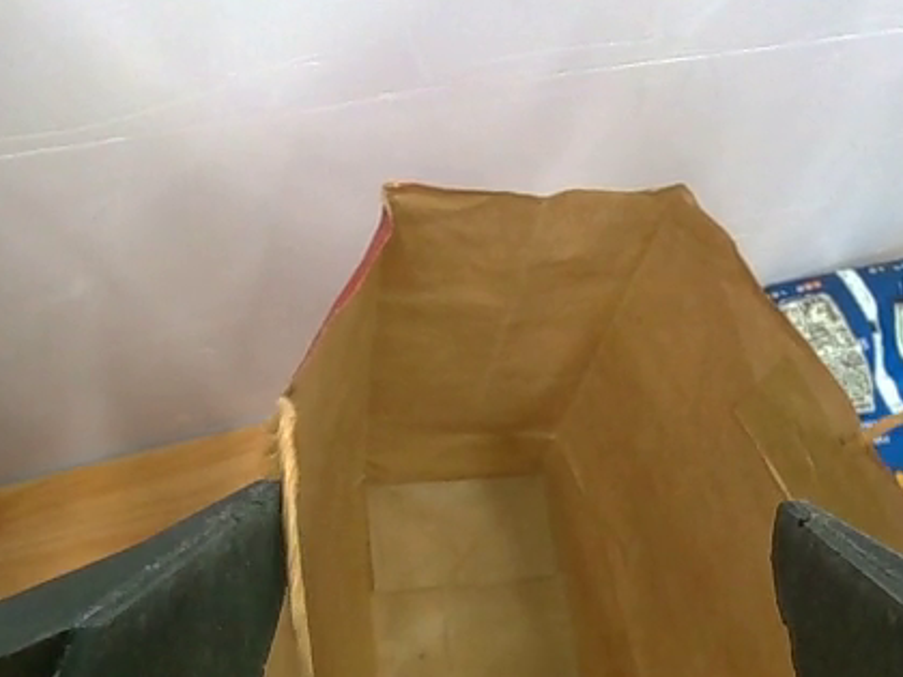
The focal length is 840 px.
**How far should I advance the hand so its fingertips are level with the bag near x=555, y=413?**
217 millimeters

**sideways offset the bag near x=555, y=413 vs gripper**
right 8 millimeters

